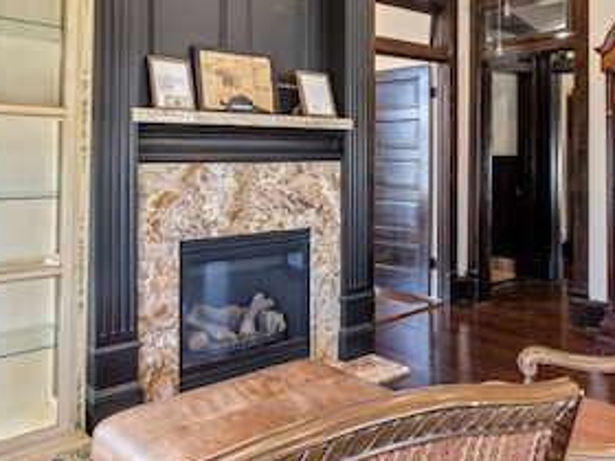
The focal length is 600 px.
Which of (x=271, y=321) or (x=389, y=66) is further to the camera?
(x=389, y=66)

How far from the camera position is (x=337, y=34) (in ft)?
11.7

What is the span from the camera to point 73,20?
2.47m

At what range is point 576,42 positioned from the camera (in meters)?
4.26

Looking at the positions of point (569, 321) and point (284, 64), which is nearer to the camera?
point (284, 64)

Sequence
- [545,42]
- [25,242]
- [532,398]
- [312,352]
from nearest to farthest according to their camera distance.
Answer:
[532,398] < [25,242] < [312,352] < [545,42]

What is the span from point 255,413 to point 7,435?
1.22 m

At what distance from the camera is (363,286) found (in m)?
3.86

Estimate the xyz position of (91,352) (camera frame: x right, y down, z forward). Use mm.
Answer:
(-953, 522, 2889)

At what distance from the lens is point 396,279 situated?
5523 mm

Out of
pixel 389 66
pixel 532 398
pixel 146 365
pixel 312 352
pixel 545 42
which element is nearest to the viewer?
pixel 532 398

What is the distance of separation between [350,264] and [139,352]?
1349 millimetres

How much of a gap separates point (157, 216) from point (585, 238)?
3.09 m

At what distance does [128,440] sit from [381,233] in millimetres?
3945

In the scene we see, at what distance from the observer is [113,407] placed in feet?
9.71

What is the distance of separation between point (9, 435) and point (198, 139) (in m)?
1.51

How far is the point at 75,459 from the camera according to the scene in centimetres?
268

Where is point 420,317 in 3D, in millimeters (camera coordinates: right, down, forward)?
(920, 658, 4809)

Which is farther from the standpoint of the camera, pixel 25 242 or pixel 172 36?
pixel 172 36

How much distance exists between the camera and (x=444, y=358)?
152 inches

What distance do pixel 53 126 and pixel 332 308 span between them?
1930 millimetres

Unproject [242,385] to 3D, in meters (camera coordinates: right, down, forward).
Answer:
(-0.21, 0.51, 2.17)

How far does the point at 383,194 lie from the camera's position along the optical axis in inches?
217
